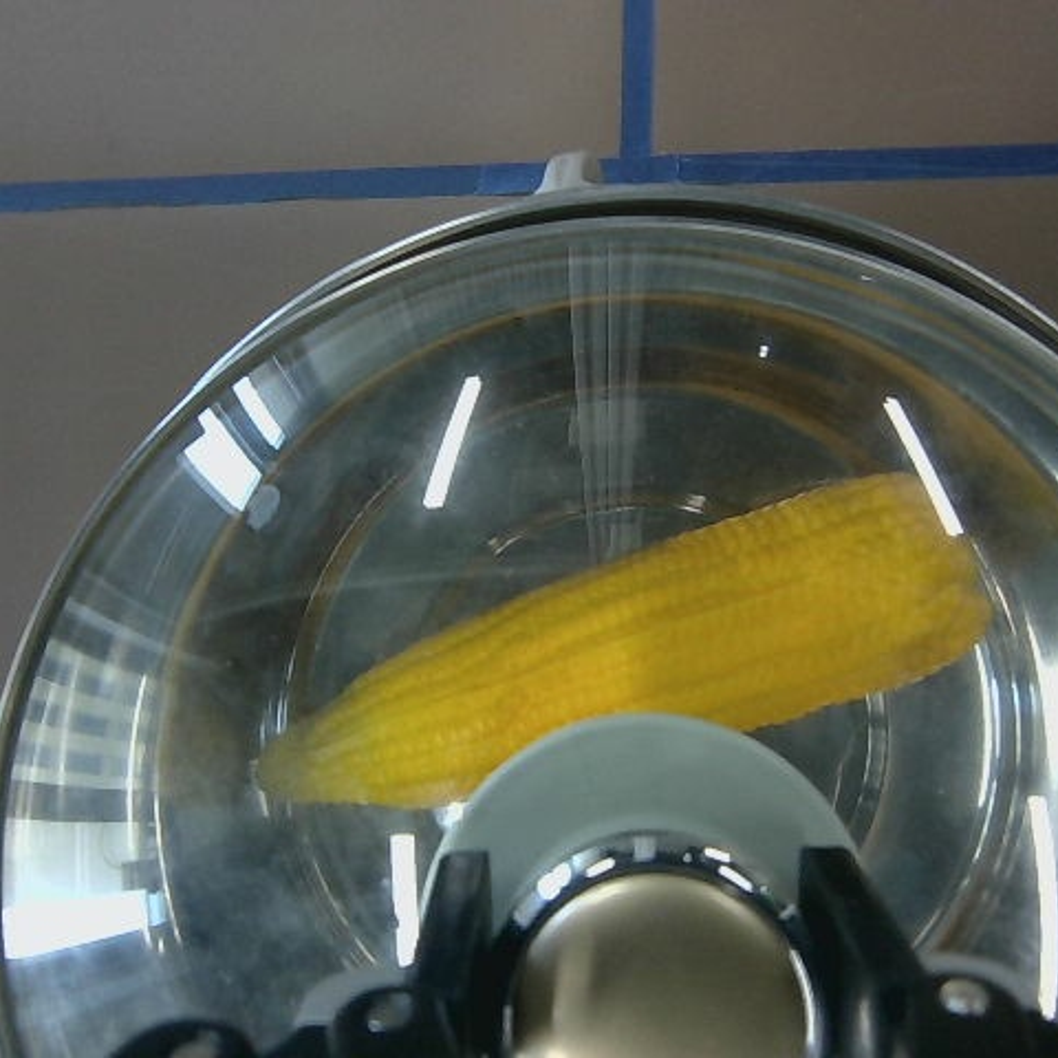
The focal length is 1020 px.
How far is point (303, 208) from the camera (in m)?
0.332
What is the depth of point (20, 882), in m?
0.200
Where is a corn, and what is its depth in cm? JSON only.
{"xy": [651, 640], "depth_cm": 23.0}
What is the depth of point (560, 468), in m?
0.253
